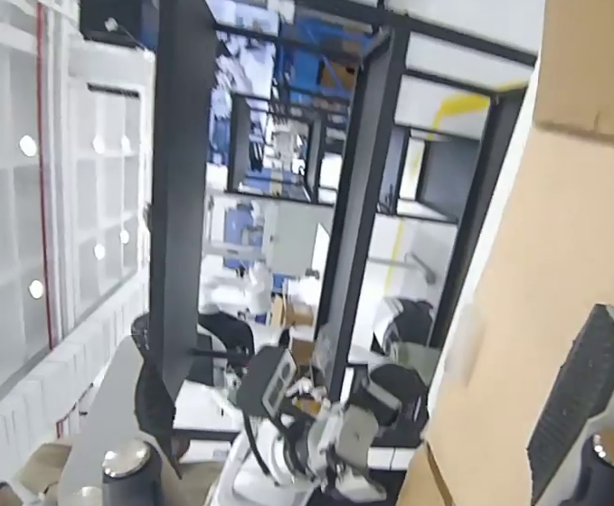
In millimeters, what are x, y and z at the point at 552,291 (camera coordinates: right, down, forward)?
(109, 18, 181)

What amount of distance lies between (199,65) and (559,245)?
73.5cm

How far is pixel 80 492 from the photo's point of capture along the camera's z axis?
0.082 metres

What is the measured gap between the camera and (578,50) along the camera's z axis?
174 millimetres

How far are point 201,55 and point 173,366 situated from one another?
545mm

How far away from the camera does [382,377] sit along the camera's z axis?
40.9 cm

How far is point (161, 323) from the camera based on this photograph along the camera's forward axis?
737 millimetres

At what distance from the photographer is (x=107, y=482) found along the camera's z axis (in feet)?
0.254

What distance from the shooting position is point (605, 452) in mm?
62

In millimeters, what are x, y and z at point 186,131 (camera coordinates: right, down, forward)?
(-195, -191, 761)

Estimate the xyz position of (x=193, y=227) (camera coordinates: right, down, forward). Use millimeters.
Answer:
(-213, -41, 873)

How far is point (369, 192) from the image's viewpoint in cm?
74.2

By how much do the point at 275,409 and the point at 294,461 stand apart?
7.7 cm

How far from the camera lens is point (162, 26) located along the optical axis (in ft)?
2.110

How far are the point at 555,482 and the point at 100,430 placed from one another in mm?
89

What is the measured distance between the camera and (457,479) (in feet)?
0.847
